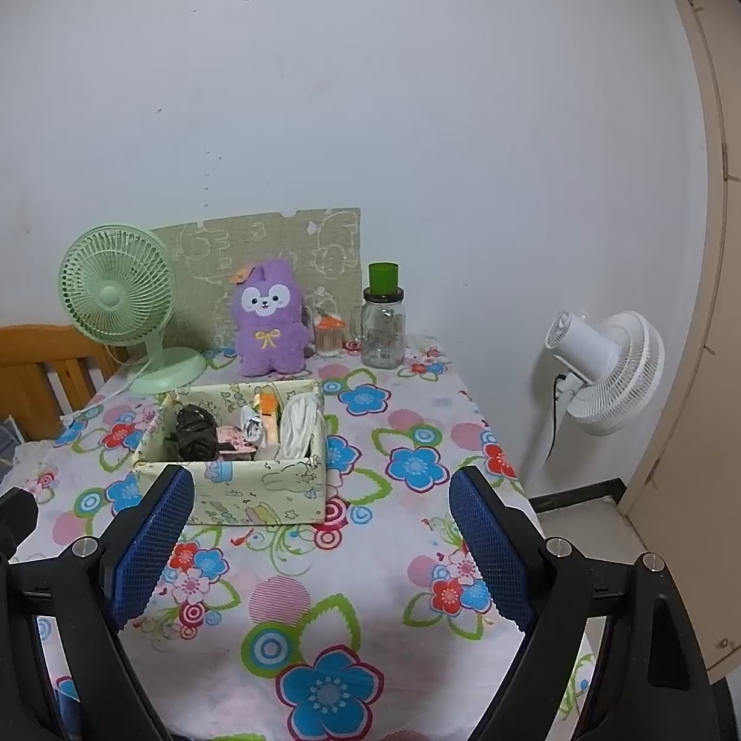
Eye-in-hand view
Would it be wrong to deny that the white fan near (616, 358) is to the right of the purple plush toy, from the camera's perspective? yes
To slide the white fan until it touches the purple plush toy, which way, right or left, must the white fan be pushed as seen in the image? left
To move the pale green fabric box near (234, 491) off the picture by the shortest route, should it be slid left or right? left
